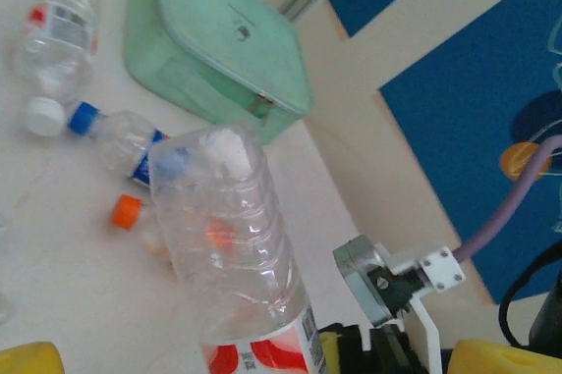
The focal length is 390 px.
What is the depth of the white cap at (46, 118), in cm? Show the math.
True size ≈ 3.2 cm
Opposite edges: (46, 97), (46, 135)
Apparent size = 135 - 97 = 38 px
Depth = focal length · true size / apparent size = 390 · 3.2 / 38 = 32.8 cm
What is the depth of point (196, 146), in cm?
20.1
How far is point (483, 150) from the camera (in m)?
0.601
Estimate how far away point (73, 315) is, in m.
0.310
